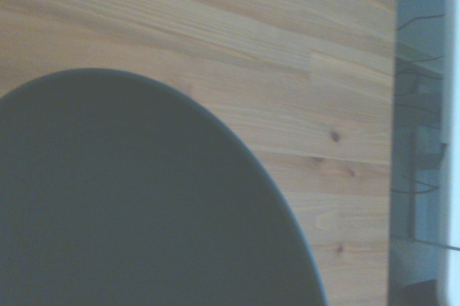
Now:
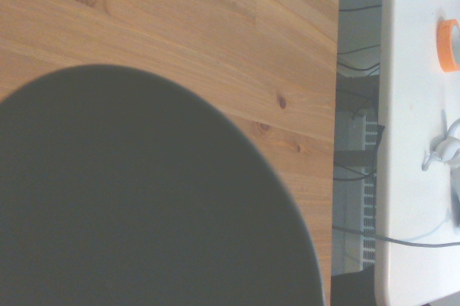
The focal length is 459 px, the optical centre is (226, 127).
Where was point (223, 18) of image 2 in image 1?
[280, 80]
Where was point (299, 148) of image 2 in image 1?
[353, 174]
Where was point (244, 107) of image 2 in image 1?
[299, 146]
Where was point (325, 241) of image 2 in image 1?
[381, 250]
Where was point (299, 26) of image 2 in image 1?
[352, 71]
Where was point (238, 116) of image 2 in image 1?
[294, 154]
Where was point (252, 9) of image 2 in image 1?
[305, 67]
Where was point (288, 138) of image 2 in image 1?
[342, 167]
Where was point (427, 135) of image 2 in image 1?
out of view
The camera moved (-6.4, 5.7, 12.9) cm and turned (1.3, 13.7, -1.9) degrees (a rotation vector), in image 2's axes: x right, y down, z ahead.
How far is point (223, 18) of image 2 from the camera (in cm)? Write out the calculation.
Same point in image 1: (280, 80)
Lens distortion: small
With the camera's turn undone = (280, 80) rotated by (-1.3, -13.7, 1.9) degrees = (171, 91)
Shift in y = 91 - 18 = 73 px
Pixels from centre = 91 - 127 = -36 px
Depth = (focal length · move down - pixels from centre · move ahead) / shift = (459 · 5.7 - (-36) · 12.9) / 73 = (2616.3 - (-464.4)) / 73 = 3080.7 / 73 = 42.2 cm
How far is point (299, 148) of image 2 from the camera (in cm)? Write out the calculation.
Same point in image 1: (353, 174)
Lens distortion: small
With the camera's turn undone = (353, 174) rotated by (-1.3, -13.7, 1.9) degrees = (239, 185)
Shift in x = 239 - 299 = -60 px
Pixels from centre = 239 - 226 = 13 px
Depth = (focal length · move right - pixels from centre · move ahead) / shift = (459 · (-6.4) - 13 · 12.9) / (-60) = (-2937.6 - 167.7) / (-60) = -3105.3 / (-60) = 51.8 cm
